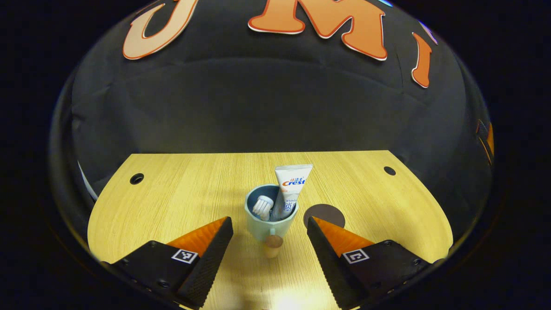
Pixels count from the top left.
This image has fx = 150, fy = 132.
Work out how far the cup at [270, 224] is from the camera's viewpoint. Use cm. Round it.
18 cm

At what distance from the camera does pixel [341, 249] appear, in cm? Round it.
8 cm

What distance is the coaster at [324, 214] from the camera at, in cm? Round it.
31 cm

